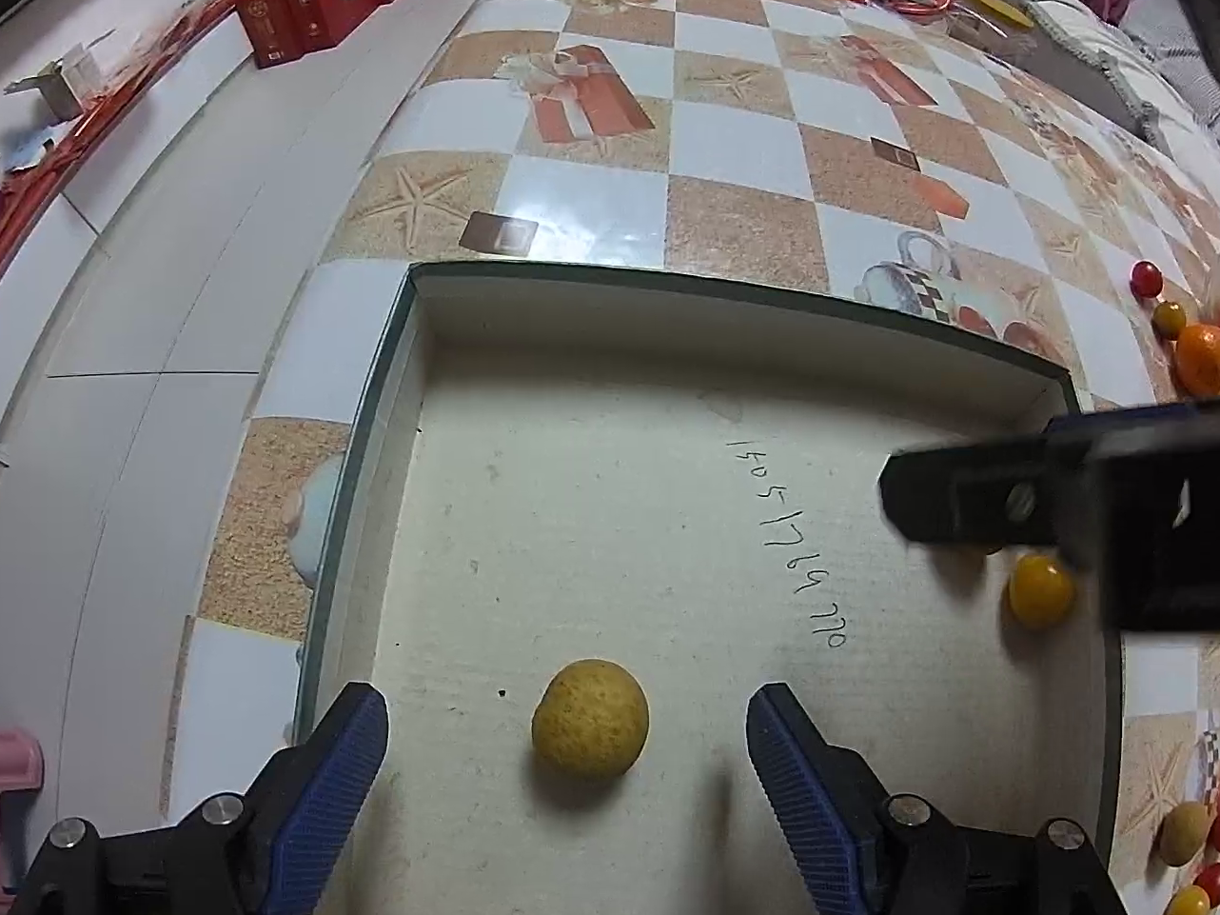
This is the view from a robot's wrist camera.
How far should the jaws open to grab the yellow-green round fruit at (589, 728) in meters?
About 0.024 m
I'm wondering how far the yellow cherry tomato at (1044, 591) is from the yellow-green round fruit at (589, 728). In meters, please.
About 0.136 m
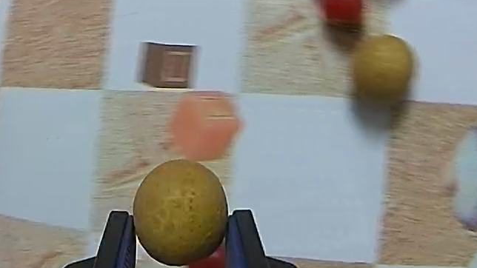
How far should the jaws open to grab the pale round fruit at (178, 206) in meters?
About 0.023 m
